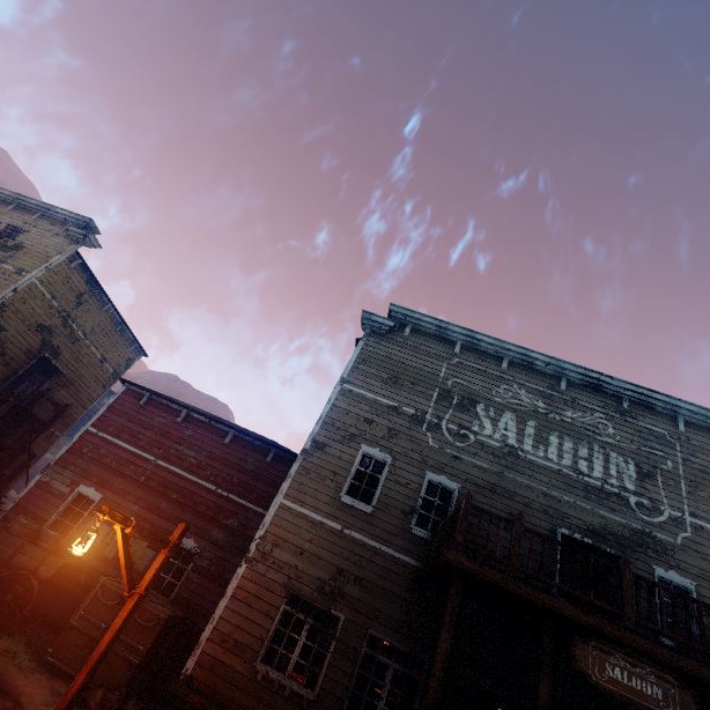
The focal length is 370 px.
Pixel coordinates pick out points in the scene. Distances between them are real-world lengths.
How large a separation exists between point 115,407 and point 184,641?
336 inches

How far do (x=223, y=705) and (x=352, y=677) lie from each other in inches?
103

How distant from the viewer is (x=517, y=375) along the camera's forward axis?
42.0 ft

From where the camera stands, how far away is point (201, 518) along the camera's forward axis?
12320mm

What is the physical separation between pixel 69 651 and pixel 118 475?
5.40 meters

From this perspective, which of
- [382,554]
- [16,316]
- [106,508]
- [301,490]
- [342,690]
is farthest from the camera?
[16,316]

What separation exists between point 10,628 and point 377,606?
347 inches

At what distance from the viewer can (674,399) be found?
12135 mm

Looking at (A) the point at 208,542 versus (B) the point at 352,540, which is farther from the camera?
(A) the point at 208,542

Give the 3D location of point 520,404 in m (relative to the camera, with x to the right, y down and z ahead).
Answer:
(5.45, 1.62, 12.11)

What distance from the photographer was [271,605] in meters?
8.61

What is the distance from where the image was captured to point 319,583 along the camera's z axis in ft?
29.2

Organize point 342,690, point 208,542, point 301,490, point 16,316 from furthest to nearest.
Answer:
point 16,316 → point 208,542 → point 301,490 → point 342,690

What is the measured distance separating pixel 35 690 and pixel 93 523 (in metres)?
5.47

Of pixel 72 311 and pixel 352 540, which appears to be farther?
pixel 72 311

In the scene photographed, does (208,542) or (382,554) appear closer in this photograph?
(382,554)

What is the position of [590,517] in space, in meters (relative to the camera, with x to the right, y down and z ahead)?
(6.42, 4.43, 10.08)

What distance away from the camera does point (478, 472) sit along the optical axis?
420 inches

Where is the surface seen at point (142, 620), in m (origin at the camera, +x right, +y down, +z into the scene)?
(-5.11, 6.41, 9.03)

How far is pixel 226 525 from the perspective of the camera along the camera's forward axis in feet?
40.1

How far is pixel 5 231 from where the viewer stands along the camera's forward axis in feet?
57.2

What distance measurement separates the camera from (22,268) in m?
16.0

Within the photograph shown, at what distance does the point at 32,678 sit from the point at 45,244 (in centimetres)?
1677
